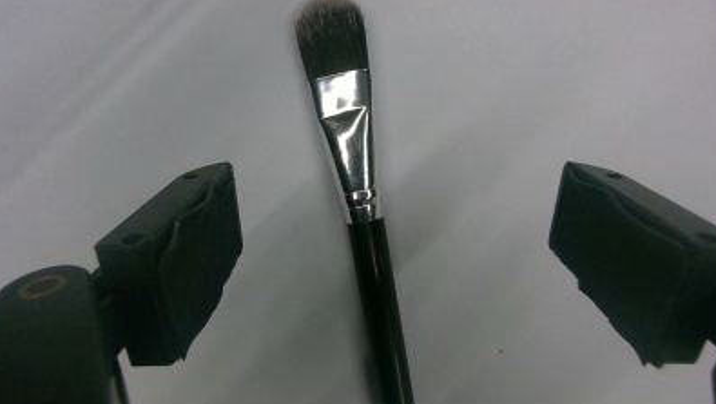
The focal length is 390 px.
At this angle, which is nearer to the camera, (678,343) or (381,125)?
(678,343)

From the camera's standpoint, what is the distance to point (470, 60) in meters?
0.131

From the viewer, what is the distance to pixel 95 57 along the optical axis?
12.5cm

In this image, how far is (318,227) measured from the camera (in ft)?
0.444

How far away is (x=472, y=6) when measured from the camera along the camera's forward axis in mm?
129

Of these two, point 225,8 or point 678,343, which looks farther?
point 225,8

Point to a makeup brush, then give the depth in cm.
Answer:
(358, 153), 13.0 cm

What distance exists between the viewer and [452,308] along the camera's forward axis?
14.1 centimetres

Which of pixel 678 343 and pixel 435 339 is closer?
pixel 678 343

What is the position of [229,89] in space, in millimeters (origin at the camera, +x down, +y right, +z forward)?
(-37, -42, 128)

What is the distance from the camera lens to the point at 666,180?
14.0cm

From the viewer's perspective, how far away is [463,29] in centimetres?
13.0

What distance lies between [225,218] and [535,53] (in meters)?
0.114

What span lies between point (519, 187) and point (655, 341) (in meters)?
0.073

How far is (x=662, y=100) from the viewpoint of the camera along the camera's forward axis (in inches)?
5.36

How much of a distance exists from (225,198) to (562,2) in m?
0.126

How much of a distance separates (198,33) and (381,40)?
0.059 metres

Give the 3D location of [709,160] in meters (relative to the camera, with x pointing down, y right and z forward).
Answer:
(-0.015, 0.129, 0.140)
